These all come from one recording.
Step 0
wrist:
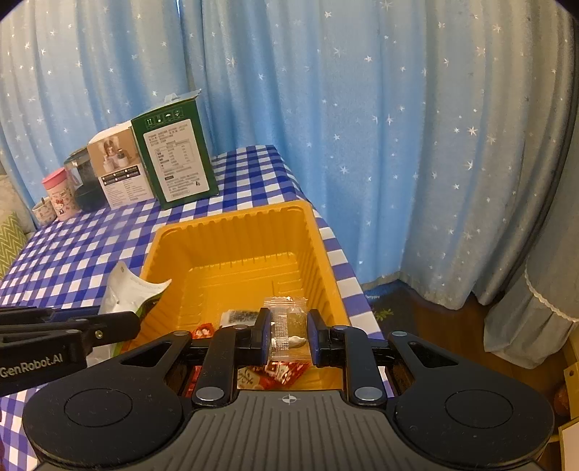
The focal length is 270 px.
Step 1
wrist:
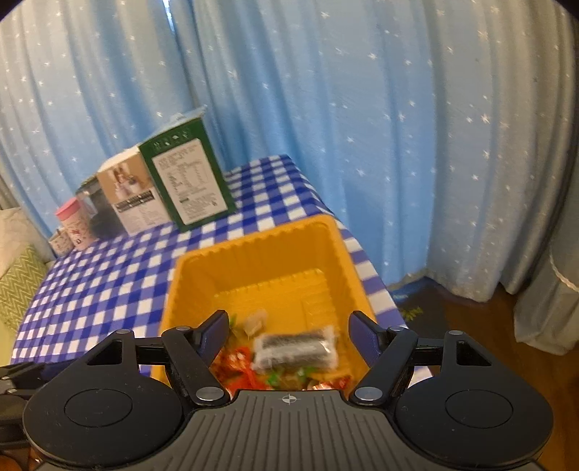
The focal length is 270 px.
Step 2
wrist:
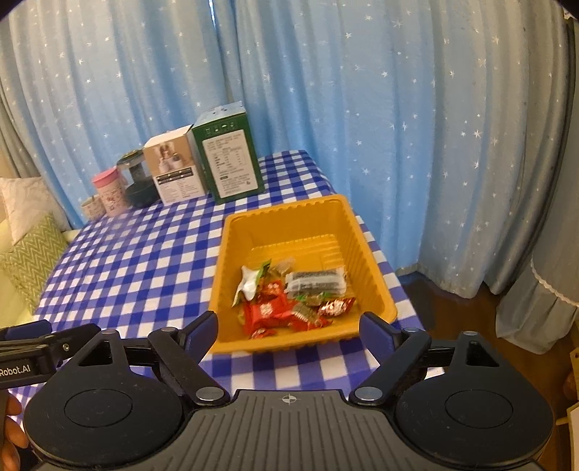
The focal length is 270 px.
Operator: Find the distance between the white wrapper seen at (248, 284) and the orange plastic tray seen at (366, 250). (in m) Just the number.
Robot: 0.165
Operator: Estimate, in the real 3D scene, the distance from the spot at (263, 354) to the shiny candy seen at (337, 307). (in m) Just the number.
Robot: 0.112
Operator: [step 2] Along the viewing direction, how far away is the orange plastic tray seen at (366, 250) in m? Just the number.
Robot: 0.346
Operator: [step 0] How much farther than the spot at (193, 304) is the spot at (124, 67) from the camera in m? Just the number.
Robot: 0.276
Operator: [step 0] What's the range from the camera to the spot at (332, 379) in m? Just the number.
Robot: 0.209
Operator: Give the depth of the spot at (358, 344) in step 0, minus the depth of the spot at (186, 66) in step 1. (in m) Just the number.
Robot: -0.500
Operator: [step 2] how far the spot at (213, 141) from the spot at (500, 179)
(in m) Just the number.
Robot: 0.954
